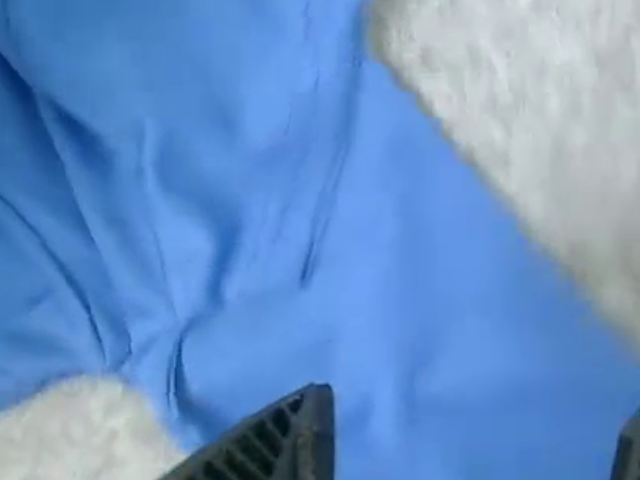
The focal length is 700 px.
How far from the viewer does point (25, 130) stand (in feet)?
0.787

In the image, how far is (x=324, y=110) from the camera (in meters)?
0.240

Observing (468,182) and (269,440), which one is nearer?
(269,440)

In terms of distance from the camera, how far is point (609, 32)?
238mm

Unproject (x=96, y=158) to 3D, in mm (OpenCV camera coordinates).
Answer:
(-73, -26, 241)

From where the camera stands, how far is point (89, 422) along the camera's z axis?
0.255 meters

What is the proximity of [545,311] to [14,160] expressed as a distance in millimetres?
188

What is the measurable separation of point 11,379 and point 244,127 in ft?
0.390

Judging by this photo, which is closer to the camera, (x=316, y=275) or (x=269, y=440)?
(x=269, y=440)

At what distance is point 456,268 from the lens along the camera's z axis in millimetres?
249

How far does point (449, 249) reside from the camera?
0.248m

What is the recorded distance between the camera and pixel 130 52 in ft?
0.775

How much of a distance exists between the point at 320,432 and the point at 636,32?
190mm

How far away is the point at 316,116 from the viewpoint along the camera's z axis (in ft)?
0.789

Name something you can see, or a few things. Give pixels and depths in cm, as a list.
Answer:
- blue shirt (179,152): 24.1 cm

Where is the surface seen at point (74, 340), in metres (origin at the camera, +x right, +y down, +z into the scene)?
(-0.084, 0.035, 0.250)
